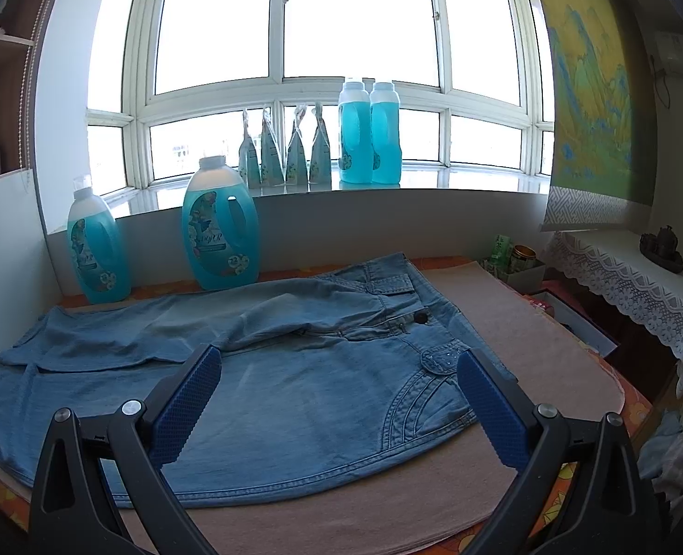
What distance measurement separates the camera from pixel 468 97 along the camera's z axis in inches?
45.14

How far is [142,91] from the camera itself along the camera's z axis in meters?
0.75

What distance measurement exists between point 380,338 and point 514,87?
1751 mm

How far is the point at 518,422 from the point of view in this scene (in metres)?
0.07

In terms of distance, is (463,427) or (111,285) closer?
(463,427)

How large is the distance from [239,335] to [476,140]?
5.006ft

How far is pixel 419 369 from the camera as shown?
0.34m

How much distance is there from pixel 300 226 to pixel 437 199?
324 mm

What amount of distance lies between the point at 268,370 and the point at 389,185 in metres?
0.50

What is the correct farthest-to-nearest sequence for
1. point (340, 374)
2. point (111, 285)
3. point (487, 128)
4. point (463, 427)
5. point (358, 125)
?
1. point (487, 128)
2. point (358, 125)
3. point (111, 285)
4. point (340, 374)
5. point (463, 427)

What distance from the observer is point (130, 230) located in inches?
19.43

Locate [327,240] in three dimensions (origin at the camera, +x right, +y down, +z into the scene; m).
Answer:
(-0.031, -0.082, 0.623)

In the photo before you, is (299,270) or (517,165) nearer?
(299,270)

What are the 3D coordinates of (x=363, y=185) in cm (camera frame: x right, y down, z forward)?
(5.1, -21.4, 63.9)

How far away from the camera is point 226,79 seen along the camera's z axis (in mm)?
865

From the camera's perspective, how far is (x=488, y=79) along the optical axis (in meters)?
1.13

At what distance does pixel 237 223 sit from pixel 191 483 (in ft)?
1.45

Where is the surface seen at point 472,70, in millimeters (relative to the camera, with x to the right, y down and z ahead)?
(715, -1096, 1093)

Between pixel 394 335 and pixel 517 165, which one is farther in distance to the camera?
pixel 517 165

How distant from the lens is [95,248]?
1.358 feet

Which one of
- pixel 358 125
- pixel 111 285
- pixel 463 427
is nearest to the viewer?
pixel 463 427

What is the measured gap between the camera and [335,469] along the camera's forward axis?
22.7 cm

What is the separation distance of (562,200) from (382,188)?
624mm
